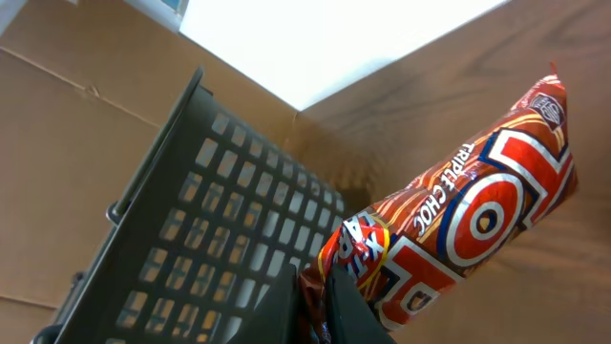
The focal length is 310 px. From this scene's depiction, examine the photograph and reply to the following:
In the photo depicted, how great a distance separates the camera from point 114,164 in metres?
0.598

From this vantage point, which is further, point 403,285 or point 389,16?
point 389,16

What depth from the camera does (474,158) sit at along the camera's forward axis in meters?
0.092

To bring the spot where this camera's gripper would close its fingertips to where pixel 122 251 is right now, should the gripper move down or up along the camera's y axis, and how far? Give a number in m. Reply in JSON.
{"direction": "down", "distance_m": 0.027}

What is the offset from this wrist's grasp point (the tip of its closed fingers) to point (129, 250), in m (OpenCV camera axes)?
(-0.136, 0.027, 0.141)

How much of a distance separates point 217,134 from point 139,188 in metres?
0.090

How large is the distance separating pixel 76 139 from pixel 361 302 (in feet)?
2.216

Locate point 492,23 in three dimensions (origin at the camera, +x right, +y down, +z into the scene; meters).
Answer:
(0.240, -0.193, 0.399)

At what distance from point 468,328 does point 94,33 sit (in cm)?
76.8

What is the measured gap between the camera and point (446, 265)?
8.7 cm

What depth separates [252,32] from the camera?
0.625 meters

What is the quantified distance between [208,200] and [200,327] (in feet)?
0.367

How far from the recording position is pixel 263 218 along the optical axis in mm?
321

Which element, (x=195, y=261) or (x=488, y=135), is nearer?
(x=488, y=135)

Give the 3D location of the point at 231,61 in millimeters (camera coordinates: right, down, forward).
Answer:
(-183, -264, 742)

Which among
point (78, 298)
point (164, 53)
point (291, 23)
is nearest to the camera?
point (78, 298)

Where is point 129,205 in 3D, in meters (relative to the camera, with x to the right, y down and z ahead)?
(-0.140, 0.027, 0.241)

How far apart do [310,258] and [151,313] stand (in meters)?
0.170

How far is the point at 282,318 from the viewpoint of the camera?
0.206 feet

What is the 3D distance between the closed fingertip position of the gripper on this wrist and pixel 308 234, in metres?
0.264

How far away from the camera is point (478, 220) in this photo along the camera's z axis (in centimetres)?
8.6

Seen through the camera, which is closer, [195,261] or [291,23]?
[195,261]

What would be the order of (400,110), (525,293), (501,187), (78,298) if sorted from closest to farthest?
(501,187) → (78,298) → (525,293) → (400,110)

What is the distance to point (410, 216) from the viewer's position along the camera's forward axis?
0.088 metres

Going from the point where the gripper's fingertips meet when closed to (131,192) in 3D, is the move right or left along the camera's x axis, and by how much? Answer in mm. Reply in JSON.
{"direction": "left", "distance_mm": 137}

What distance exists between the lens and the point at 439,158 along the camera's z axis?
36.8cm

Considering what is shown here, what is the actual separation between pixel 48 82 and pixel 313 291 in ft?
2.299
